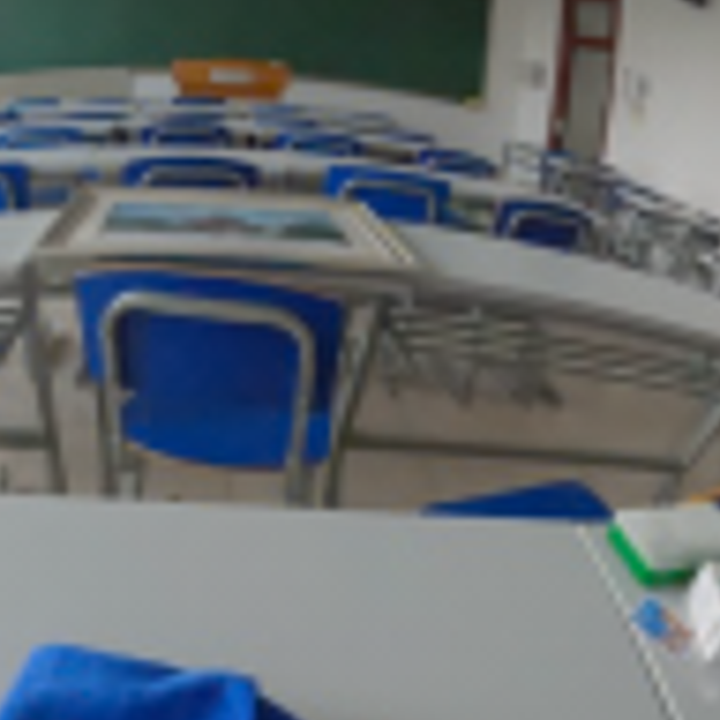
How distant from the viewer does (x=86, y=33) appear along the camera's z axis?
5576 mm

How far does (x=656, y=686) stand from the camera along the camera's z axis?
411mm

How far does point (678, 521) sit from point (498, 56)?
7.349m

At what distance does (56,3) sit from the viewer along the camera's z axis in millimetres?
5348

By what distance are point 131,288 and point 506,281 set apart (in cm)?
68.1

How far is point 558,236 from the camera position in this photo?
2113 millimetres

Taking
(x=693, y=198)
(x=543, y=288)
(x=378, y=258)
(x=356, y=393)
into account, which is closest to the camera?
(x=378, y=258)

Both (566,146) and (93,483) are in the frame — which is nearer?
(93,483)

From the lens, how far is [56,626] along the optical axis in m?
0.356

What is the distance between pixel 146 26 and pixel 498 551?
260.98 inches

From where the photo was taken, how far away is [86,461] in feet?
5.646

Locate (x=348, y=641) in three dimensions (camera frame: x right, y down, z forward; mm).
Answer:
(-3, 179, 397)

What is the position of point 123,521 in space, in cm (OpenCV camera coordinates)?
(-17.6, 11.9, 46.0)

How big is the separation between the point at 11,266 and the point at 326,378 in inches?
21.00

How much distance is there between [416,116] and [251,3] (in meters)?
2.091

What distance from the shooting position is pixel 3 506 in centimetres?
44.6

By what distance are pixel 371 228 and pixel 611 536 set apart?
0.883 m

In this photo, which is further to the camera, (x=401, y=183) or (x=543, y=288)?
(x=401, y=183)

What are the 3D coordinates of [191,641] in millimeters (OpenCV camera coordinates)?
(-102, 173, 371)

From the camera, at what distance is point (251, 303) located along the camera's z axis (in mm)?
877

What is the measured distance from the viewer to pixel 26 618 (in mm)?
354

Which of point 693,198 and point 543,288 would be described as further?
point 693,198

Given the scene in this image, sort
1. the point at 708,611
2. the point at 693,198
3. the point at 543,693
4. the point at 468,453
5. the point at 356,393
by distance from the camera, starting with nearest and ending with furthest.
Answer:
1. the point at 543,693
2. the point at 708,611
3. the point at 356,393
4. the point at 468,453
5. the point at 693,198
